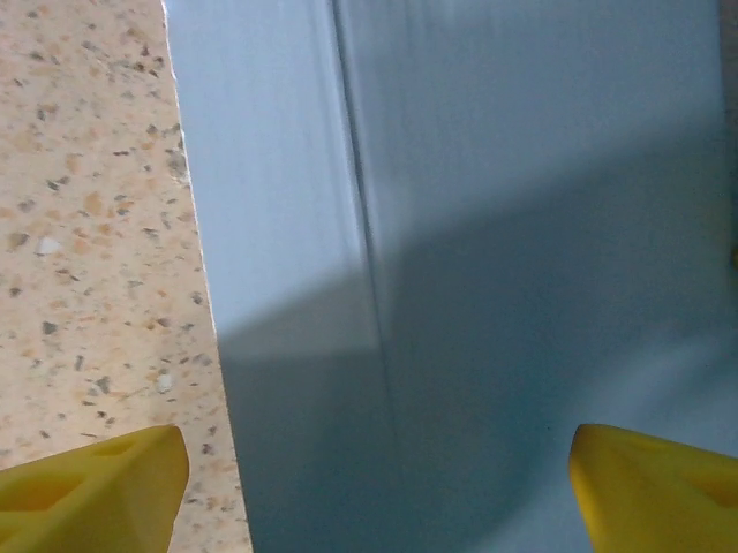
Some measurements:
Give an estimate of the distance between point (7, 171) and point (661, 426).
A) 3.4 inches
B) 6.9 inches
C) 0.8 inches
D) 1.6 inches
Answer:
B
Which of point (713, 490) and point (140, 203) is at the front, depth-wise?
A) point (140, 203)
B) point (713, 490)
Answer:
B
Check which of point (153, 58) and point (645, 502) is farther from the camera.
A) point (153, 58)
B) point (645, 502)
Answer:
A
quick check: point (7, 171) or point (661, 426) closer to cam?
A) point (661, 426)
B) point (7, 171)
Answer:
B
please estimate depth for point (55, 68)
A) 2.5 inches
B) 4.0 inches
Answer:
B
